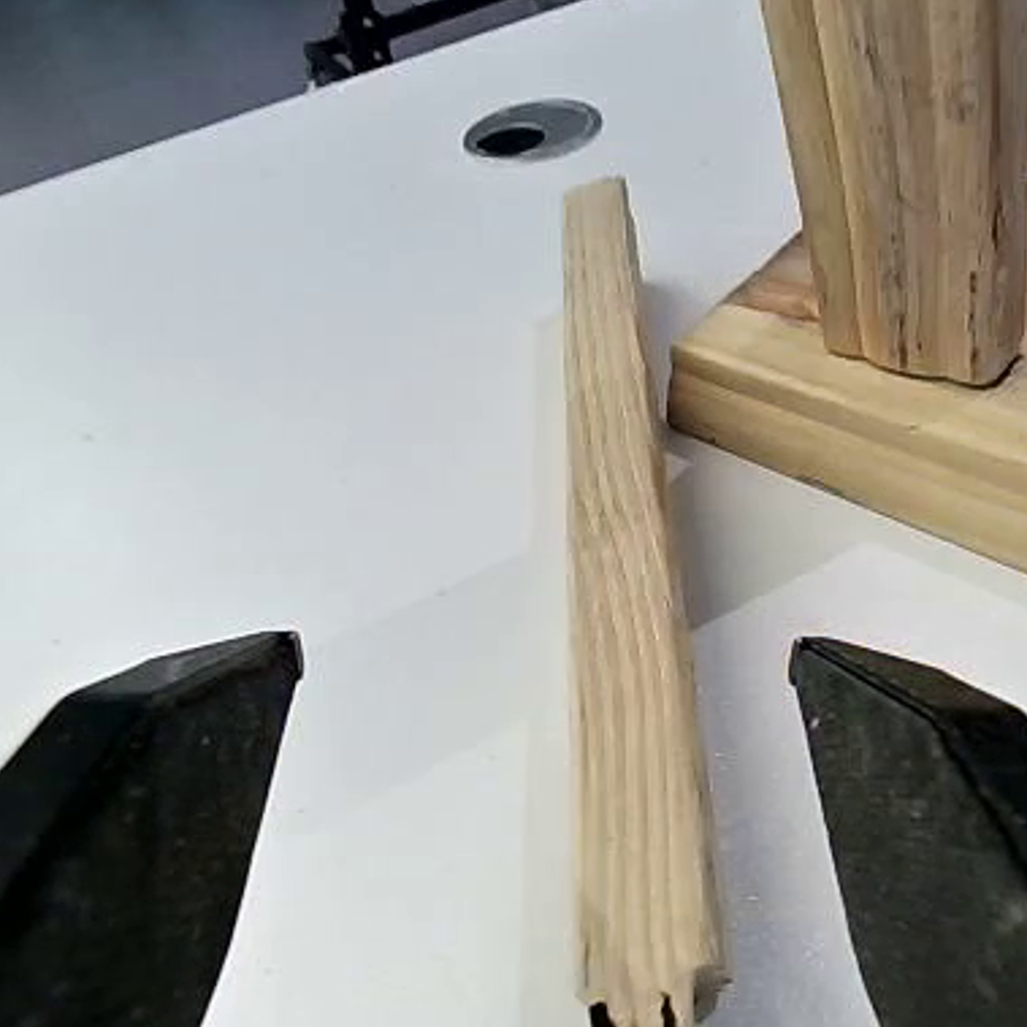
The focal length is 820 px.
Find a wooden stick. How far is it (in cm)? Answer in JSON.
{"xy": [646, 871], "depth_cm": 11.1}
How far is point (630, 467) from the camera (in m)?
0.16
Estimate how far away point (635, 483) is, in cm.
16.0
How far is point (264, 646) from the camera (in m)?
0.09
